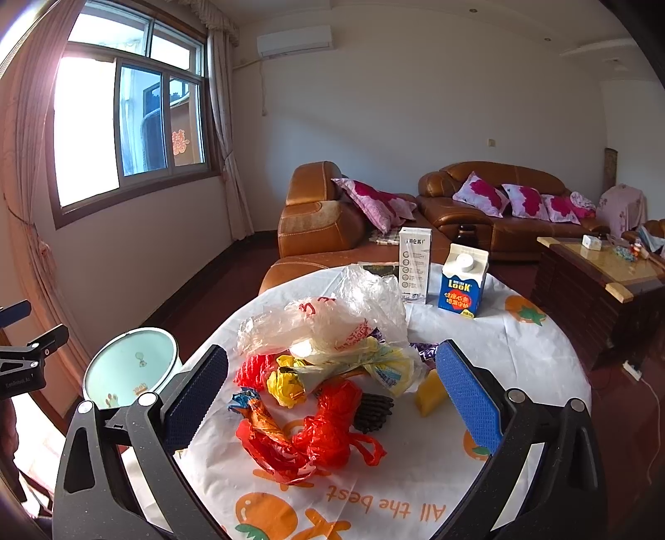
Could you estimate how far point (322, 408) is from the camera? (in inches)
I'd estimate 8.3 inches.
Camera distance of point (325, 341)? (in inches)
8.8 inches from the camera.
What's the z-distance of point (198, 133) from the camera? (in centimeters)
It's about 202.0 centimeters away.
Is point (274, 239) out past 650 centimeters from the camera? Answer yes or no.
no
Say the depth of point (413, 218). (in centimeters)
Point (413, 218) sits about 188.1 centimeters away.
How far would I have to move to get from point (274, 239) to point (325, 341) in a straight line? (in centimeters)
278.9 centimeters
